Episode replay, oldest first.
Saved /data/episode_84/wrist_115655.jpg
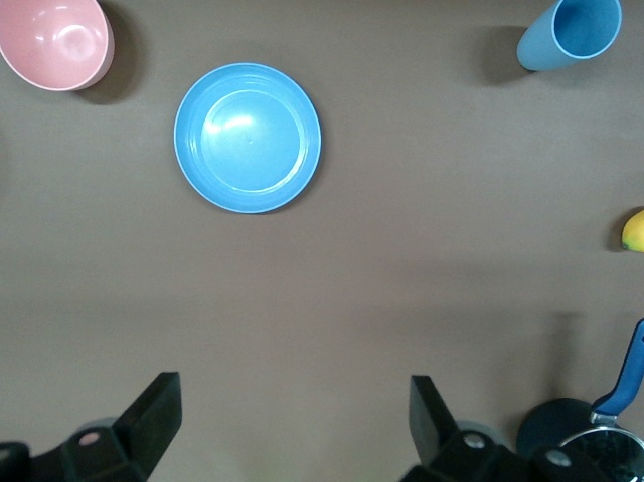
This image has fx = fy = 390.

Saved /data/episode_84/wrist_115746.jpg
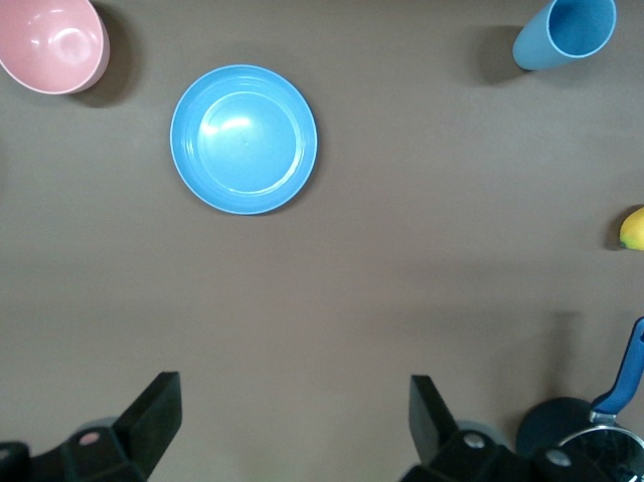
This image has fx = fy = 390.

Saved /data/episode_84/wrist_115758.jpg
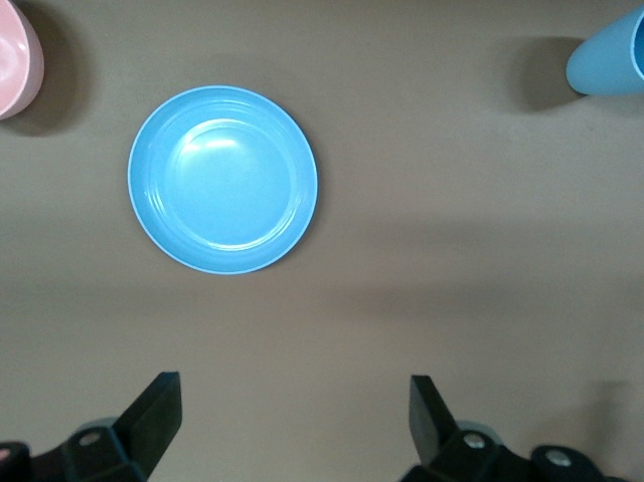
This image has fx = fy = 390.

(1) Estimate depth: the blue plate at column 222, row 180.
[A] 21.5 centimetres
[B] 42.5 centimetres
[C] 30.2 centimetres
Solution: [B]
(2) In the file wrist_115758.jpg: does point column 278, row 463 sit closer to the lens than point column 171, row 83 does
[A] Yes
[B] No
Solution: [B]
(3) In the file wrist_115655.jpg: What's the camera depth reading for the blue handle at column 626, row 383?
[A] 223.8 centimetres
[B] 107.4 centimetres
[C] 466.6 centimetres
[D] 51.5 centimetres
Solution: [D]
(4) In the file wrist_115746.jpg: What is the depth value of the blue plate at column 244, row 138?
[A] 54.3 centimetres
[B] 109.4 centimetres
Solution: [A]
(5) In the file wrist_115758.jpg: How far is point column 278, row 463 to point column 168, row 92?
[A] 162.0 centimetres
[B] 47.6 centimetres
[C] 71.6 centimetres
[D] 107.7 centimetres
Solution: [B]
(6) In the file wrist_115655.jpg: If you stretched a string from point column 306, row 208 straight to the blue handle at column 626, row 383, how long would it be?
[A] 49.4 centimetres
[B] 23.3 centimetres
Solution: [A]
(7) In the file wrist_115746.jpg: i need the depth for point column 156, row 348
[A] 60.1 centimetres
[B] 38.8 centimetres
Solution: [A]
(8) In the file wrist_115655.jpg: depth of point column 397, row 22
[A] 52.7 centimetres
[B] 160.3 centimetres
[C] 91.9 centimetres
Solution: [A]
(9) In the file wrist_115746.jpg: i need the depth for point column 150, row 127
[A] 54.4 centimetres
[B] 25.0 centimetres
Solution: [A]
